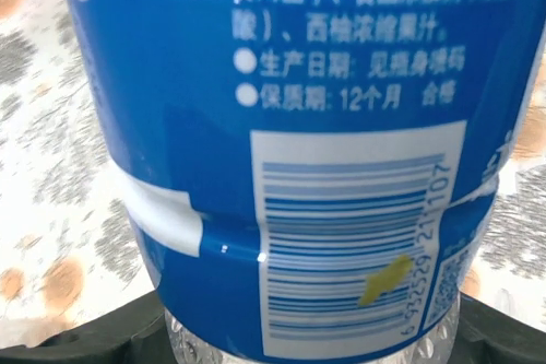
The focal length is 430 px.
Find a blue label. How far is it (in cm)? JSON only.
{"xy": [309, 103], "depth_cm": 4.2}
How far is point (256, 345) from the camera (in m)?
0.063
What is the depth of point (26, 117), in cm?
31.7
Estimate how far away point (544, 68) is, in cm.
27.3
